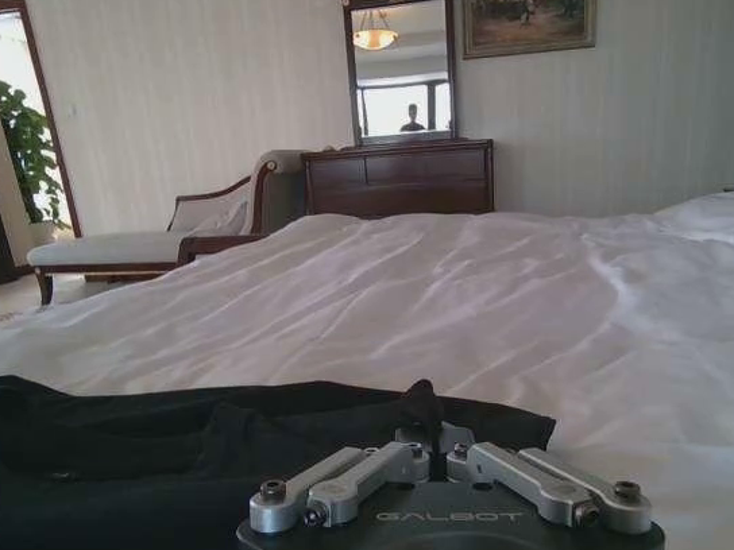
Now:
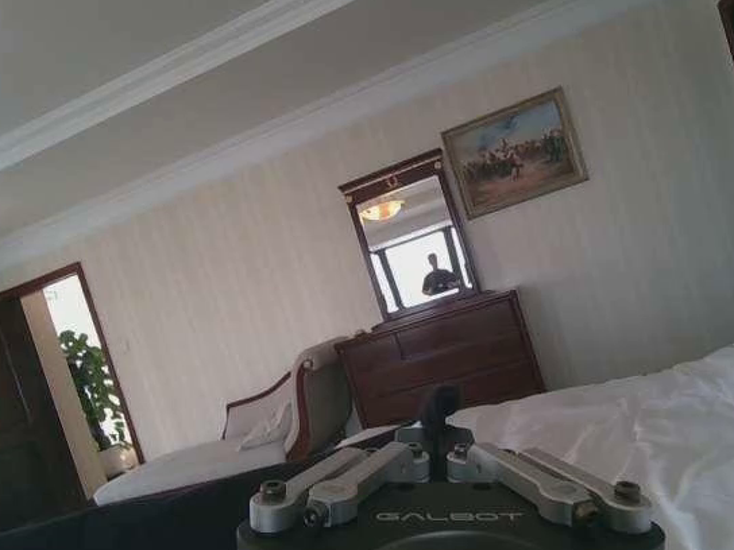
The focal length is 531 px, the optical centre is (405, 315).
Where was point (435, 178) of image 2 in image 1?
[441, 3]
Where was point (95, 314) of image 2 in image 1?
[39, 69]
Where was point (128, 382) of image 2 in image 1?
[72, 153]
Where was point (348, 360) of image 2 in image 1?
[311, 174]
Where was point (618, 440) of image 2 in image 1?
[567, 238]
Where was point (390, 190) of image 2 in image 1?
[391, 5]
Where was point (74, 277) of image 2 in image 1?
[16, 14]
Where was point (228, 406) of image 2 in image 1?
[178, 199]
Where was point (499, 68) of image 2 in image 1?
out of view
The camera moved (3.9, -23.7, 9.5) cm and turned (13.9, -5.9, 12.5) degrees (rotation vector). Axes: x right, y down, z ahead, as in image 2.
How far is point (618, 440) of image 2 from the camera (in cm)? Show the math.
Match in image 1: (567, 238)
Lens distortion: small
Without the rotation = (567, 238) rotated by (-13.9, 5.9, -12.5) degrees = (619, 326)
Shift in y = 326 - 440 = -114 px
Pixels from centre = 326 - 315 = 11 px
Depth = (focal length * move down - pixels from centre * move ahead) / shift = (531 * (-23.7) - 11 * 9.5) / (-114) = (-12584.7 - 104.5) / (-114) = -12689.2 / (-114) = 111.3 cm
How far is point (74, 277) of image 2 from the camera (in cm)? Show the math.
Match in image 1: (16, 14)
Lens distortion: small
Without the rotation = (16, 14) rotated by (-13.9, 5.9, -12.5) degrees = (86, 249)
Shift in y = 249 - 277 = -28 px
Pixels from centre = 249 - 315 = -66 px
Depth = (focal length * move down - pixels from centre * move ahead) / shift = (531 * (-23.7) - (-66) * 9.5) / (-28) = (-12584.7 - (-627)) / (-28) = -11957.7 / (-28) = 427.1 cm
